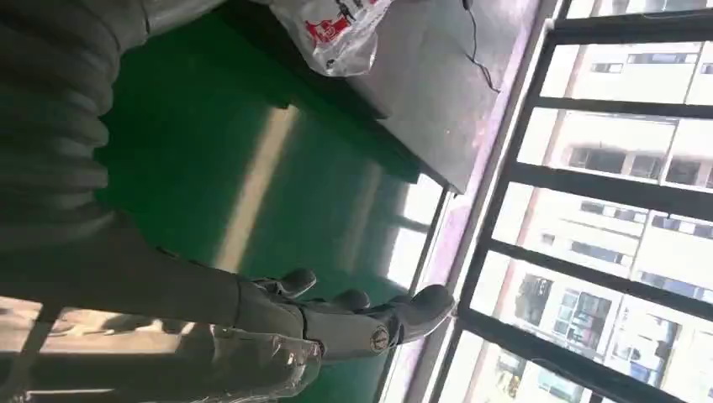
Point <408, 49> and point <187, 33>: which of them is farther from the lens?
point <408, 49>
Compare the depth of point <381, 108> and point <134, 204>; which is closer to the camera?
point <134, 204>
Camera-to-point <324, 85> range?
about 38 cm
